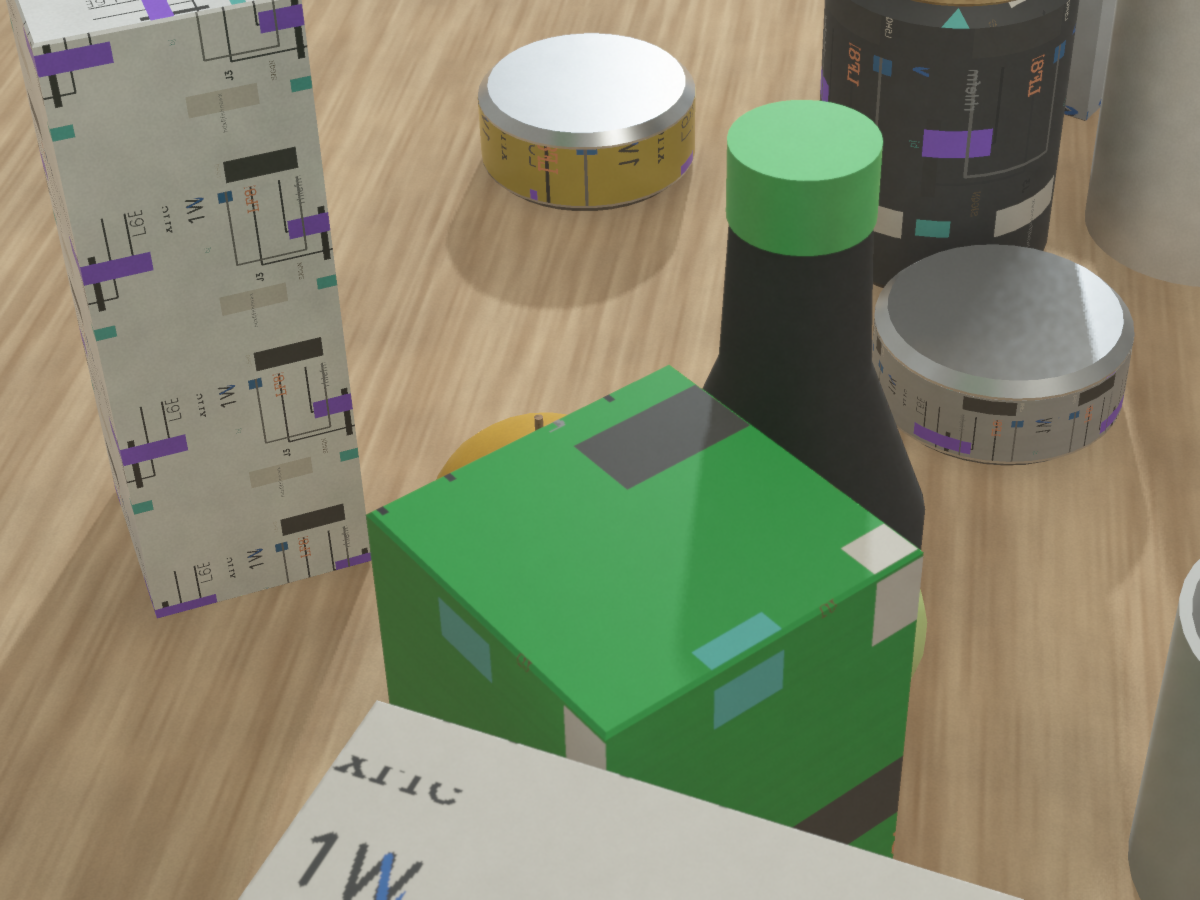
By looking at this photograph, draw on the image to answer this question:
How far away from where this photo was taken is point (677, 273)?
776 mm

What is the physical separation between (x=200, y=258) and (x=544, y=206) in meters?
0.262

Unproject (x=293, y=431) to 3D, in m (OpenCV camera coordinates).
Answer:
(-0.090, -0.005, 0.615)

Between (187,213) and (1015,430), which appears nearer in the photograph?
(187,213)

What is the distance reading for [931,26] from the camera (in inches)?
27.02

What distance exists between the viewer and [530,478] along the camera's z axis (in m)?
0.383

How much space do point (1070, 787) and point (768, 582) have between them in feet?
0.826

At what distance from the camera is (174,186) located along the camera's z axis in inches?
21.75

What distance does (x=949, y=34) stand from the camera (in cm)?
68.7

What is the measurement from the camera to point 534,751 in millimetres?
312

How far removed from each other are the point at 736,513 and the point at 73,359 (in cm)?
42.7

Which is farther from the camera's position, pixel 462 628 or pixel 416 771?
pixel 462 628

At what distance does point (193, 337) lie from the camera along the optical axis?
1.912 feet

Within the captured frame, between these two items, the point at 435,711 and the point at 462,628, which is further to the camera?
the point at 435,711

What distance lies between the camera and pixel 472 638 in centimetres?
36.1

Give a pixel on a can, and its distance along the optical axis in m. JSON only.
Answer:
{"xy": [587, 122], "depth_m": 0.793}

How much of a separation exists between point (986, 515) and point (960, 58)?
15.2 cm

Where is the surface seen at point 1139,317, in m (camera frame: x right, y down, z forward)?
(0.192, -0.047, 0.748)
